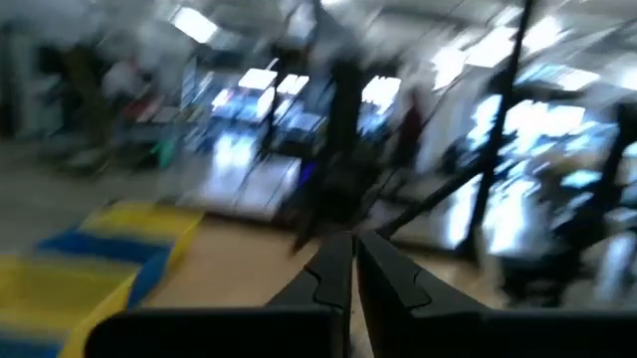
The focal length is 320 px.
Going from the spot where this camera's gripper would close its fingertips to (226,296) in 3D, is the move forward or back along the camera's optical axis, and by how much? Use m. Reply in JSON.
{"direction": "forward", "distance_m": 0.364}

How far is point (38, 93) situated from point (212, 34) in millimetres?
1938

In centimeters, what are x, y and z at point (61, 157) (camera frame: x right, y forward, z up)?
(-288.4, 353.5, 28.9)

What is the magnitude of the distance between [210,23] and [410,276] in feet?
12.518

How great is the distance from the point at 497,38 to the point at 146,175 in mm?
3772

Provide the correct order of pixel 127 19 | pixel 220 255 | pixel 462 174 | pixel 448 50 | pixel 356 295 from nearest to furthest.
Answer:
1. pixel 356 295
2. pixel 220 255
3. pixel 462 174
4. pixel 448 50
5. pixel 127 19

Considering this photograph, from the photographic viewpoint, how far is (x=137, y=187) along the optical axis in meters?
3.283

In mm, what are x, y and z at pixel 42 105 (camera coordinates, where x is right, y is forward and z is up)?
(-2954, 3375, 824)

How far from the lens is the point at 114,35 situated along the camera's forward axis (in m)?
3.346

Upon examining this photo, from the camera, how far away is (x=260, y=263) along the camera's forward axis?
599 mm

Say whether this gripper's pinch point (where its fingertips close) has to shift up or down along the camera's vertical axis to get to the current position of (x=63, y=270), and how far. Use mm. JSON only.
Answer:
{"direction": "down", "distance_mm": 87}

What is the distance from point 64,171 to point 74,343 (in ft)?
13.402

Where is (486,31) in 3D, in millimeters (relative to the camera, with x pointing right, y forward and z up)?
(1484, 2873, 1372)

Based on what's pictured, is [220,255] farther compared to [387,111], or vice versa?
[387,111]

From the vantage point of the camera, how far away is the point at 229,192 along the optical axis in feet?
10.144

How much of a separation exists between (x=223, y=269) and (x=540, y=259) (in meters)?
0.740

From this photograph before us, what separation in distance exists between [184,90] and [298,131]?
4.843 feet

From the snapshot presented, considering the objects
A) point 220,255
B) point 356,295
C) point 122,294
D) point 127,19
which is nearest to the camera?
point 122,294

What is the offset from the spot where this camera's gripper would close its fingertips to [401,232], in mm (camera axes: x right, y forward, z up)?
(201, 738, -109)

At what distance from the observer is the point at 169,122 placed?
11.696ft

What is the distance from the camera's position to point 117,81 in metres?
3.440

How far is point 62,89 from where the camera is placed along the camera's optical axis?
133.07 inches

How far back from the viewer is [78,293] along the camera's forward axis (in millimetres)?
389

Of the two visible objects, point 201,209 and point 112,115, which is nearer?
point 201,209

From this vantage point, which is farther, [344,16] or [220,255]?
[344,16]

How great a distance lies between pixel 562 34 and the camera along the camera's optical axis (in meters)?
2.514

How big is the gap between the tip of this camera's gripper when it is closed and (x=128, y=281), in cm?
36.6
